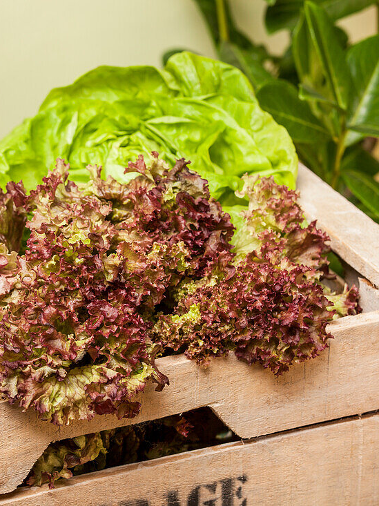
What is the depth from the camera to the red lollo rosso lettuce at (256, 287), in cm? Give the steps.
Opposite edges: (294, 190), (188, 358)
Real size parallel to the image plane ~ 12.3 cm
Apparent size = sqrt((294 - 188)**2 + (358 - 190)**2) = 199 px
Focal length ~ 1930 px
Distance from the camera = focal length * real size / apparent size = 1930 * 12.3 / 199 = 119.3 cm
